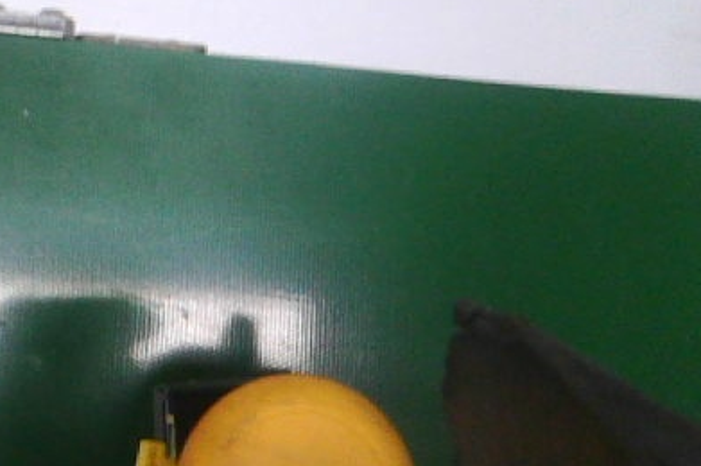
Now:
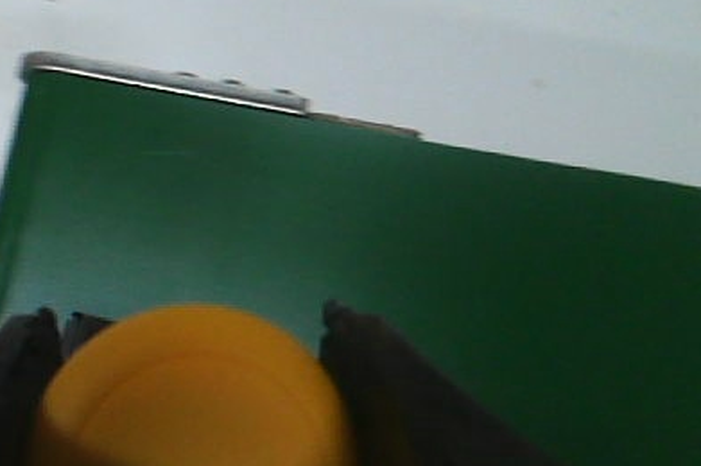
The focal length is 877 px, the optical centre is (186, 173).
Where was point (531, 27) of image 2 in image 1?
out of view
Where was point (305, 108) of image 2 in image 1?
[70, 29]
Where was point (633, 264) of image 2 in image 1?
[440, 169]
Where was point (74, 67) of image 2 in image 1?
out of view
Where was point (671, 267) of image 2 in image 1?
[480, 169]
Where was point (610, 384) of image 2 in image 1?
[418, 299]
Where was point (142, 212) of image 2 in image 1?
out of view
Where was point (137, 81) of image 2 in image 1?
out of view
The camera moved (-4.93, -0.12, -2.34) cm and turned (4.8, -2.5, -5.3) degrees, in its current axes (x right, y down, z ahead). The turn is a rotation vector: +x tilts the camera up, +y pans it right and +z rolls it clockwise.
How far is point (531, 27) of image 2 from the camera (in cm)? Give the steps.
Match in image 1: out of view, so can't triangulate
Depth by eye: about 33.2 cm
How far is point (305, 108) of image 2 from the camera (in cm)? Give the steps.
Match in image 1: (70, 29)
Lens distortion: small
Corrected for the turn = (70, 29) rotated by (-4.8, 2.5, 5.3) degrees = (120, 96)
Shift in x = 120 - 305 = -185 px
Pixels from centre = 120 - 186 = -66 px
Depth = (focal length * move right - pixels from centre * move ahead) / shift = (877 * (-4.93) - (-66) * (-2.34)) / (-185) = (-4323.61 - 154.44) / (-185) = -4478.05 / (-185) = 24.2 cm
